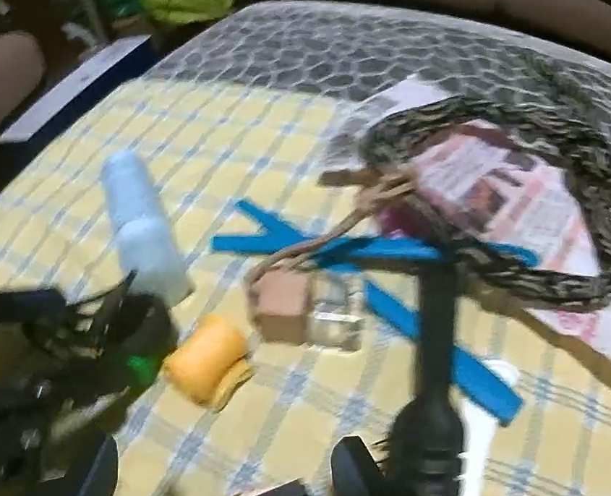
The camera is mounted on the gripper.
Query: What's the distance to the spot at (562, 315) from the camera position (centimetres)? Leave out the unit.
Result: 19.7
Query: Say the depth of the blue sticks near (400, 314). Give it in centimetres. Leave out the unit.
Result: 20.8
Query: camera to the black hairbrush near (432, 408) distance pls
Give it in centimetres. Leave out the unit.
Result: 16.0
